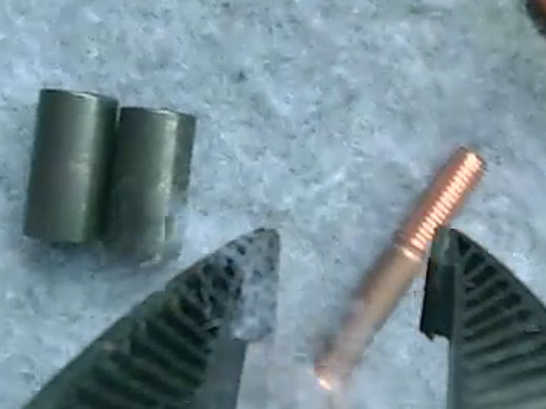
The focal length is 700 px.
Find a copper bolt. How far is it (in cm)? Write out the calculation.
Position in the image: (400, 263)
Edges: (319, 381), (477, 152)
Size in the image = √((477 − 319)² + (381 − 152)²) = 278 px
Actual size ≈ 6.6 cm
Depth = focal length × actual size / size in the image = 700 × 6.6 / 278 = 16.6 cm
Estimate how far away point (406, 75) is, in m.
0.18
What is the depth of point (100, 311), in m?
0.17
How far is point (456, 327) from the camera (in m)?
0.10
